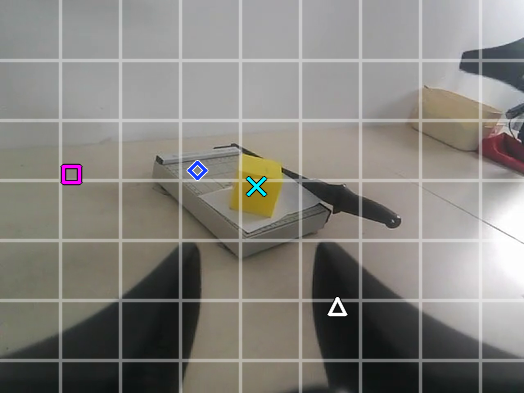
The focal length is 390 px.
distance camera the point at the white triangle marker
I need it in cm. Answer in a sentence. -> From the lens, the point at the white triangle marker is about 9.3 cm away.
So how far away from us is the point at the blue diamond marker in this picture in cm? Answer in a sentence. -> The z-distance from the camera to the point at the blue diamond marker is 61.6 cm.
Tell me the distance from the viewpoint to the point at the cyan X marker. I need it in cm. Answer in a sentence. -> Measured from the camera, the point at the cyan X marker is 52.5 cm away.
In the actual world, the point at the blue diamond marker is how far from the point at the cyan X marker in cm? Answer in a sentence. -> distance from the point at the blue diamond marker to the point at the cyan X marker is roughly 13.3 cm
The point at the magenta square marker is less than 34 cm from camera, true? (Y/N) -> N
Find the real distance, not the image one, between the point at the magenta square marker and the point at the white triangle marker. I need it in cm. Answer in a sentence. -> The 3D distance between the point at the magenta square marker and the point at the white triangle marker comes to 57.8 cm.
